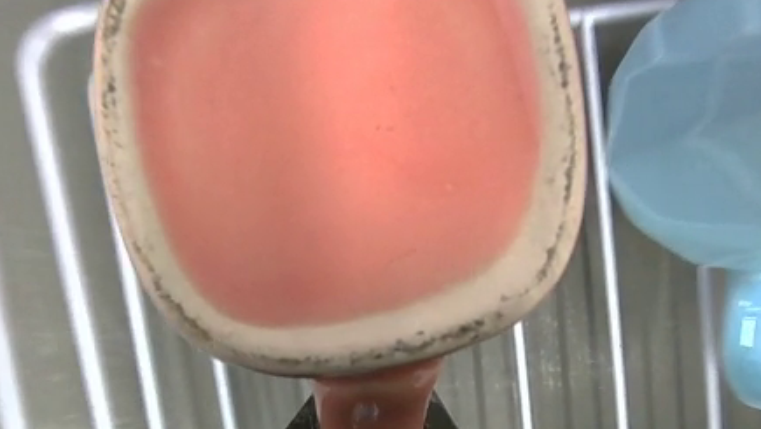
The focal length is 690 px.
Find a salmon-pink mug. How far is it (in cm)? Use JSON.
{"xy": [338, 116], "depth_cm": 5.8}
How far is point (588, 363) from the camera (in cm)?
23.1
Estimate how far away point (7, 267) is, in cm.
21.1
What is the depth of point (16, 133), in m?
0.205
